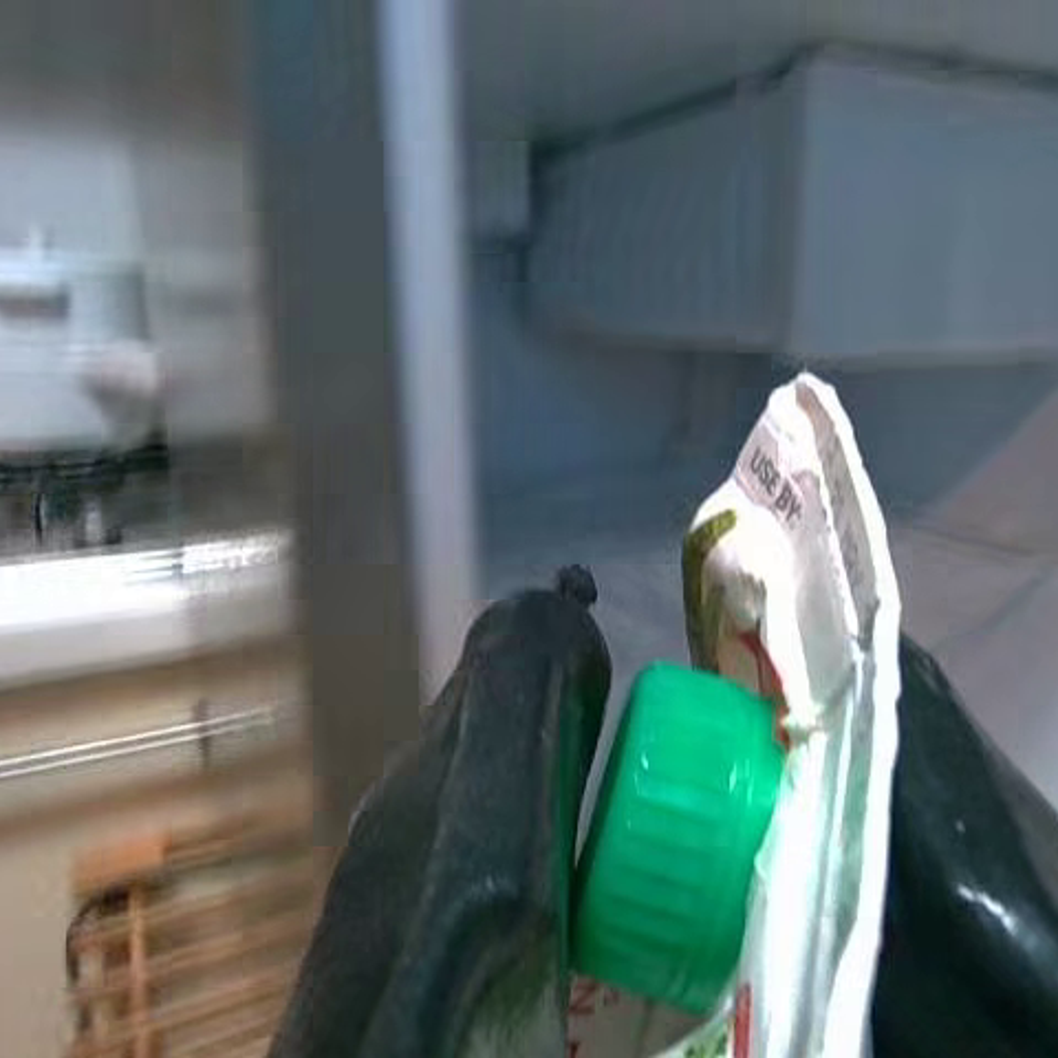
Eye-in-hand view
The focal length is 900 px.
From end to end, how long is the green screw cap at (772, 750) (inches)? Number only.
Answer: 1.1
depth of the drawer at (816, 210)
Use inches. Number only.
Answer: 12.5
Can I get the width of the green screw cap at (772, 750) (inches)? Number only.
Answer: 0.5
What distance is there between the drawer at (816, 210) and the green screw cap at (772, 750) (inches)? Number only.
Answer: 11.2
